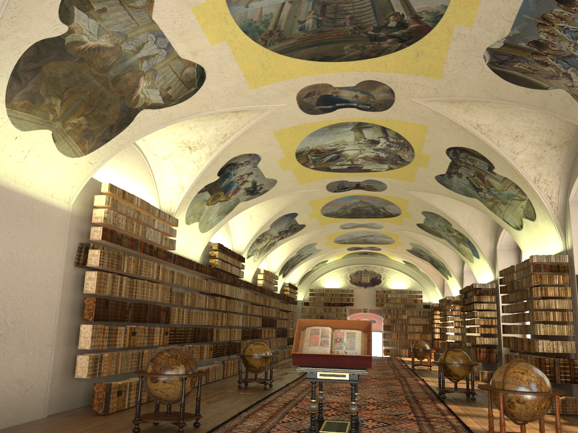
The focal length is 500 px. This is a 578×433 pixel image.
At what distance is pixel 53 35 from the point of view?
771 cm

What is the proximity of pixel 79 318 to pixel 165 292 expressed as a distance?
10.1ft

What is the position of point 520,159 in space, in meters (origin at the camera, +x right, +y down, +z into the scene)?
(5.92, -1.71, 12.80)

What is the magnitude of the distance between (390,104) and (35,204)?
8424mm

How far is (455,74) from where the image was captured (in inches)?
412

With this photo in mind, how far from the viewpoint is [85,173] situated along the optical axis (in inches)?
411

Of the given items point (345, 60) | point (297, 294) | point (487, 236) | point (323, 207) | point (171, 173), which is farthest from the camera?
point (297, 294)

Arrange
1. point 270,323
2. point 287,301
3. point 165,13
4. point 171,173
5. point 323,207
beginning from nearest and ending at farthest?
point 165,13 → point 171,173 → point 323,207 → point 270,323 → point 287,301

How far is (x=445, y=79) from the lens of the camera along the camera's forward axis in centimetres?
1078

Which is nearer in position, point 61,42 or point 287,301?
point 61,42

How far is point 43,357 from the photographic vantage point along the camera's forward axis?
948cm

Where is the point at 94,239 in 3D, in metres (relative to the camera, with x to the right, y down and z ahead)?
(-4.13, 0.27, 10.63)

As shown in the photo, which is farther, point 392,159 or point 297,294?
point 297,294

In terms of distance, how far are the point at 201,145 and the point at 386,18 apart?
6.38 metres

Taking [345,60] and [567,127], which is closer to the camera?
[345,60]

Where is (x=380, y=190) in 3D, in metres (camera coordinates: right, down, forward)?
(3.72, -1.48, 20.42)

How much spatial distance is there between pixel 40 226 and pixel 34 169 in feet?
3.55

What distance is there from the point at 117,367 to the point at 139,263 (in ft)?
8.24

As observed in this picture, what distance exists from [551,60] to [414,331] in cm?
3106

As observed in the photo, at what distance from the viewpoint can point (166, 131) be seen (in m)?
13.1

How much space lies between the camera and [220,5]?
864 centimetres

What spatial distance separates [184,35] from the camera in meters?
9.10

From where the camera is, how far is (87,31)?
8.02 m
